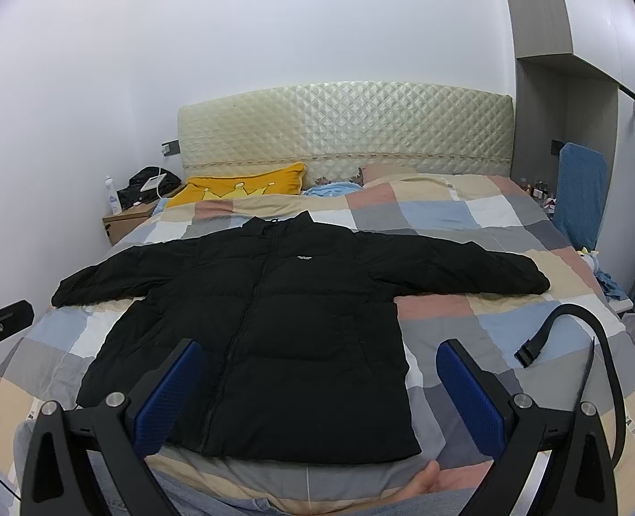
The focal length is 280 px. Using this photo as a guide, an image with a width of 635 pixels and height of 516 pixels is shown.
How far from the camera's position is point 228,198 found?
3.517ft

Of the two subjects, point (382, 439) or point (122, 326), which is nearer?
point (382, 439)

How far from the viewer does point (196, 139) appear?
1272 millimetres

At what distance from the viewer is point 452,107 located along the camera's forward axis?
1.026m

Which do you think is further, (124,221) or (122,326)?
(124,221)

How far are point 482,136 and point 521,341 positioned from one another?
1.055 metres

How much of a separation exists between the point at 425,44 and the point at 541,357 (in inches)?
53.83

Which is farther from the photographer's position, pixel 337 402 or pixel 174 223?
pixel 174 223

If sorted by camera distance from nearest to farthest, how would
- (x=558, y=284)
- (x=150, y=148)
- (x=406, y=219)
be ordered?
(x=558, y=284) → (x=406, y=219) → (x=150, y=148)

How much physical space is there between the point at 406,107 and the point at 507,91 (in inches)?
24.31

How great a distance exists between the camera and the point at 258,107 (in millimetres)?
1173

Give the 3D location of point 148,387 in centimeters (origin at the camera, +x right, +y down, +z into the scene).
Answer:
(-5.6, 4.3, 7.2)

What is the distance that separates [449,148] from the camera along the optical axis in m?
1.122

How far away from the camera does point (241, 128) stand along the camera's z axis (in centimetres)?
122.4

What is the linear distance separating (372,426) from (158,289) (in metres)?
0.570

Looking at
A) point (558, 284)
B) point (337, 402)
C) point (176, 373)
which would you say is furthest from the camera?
point (558, 284)

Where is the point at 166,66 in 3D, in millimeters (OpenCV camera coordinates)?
(-875, -1109, 1136)

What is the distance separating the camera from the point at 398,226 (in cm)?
85.5

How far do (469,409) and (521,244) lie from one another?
87.7 cm

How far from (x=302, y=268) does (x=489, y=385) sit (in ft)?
1.867

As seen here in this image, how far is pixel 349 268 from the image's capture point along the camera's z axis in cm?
61.8

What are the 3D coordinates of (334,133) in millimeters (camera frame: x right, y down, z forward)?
(77, -577, 1192)

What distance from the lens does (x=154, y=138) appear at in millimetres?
1398
